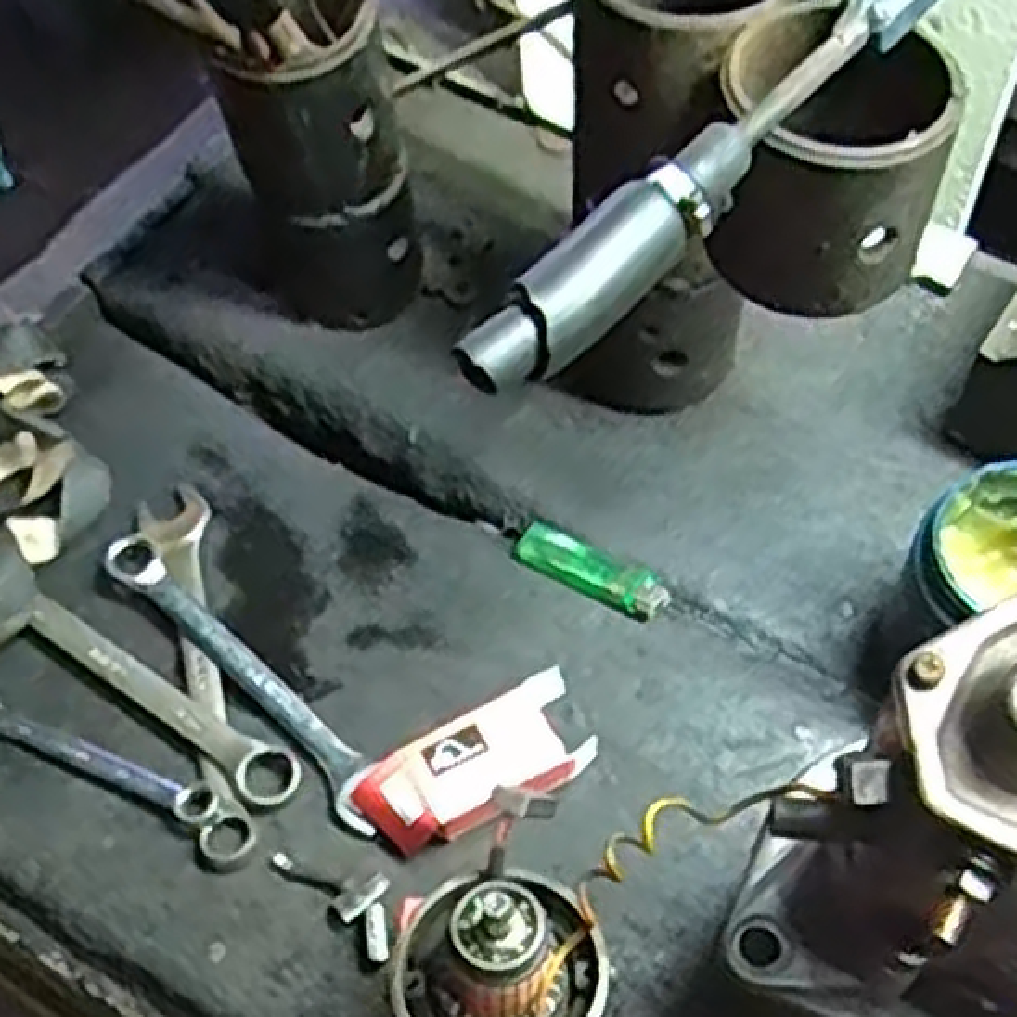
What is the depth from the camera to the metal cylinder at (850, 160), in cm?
48.7
